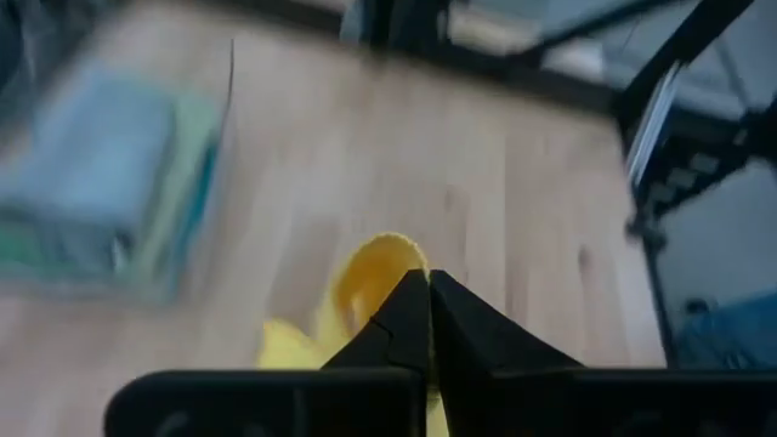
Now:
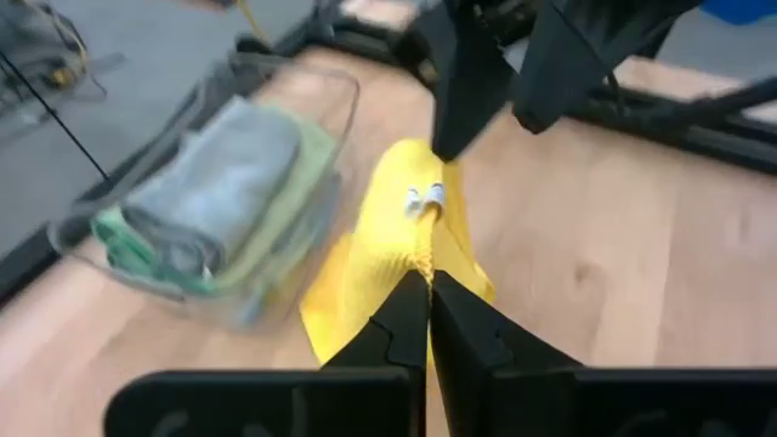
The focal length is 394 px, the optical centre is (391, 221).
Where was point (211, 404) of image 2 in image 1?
on the gripper
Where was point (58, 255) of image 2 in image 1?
out of view
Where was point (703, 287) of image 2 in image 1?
[530, 191]
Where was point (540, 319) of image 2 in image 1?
[427, 237]
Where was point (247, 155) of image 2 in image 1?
[123, 127]
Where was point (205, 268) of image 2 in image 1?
[116, 253]
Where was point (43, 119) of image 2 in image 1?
out of view
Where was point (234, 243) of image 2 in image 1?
[142, 221]
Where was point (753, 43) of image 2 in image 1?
out of view
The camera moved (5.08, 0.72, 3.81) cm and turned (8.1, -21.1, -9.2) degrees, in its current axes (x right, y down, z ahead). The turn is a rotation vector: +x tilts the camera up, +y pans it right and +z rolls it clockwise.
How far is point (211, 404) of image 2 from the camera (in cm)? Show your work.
Same point in image 1: it moves with the camera, so can't triangulate
Depth by eye ~ 3.5 cm
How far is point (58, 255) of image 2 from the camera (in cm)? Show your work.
Same point in image 1: out of view, so can't triangulate
Depth by eye ~ 39.1 cm
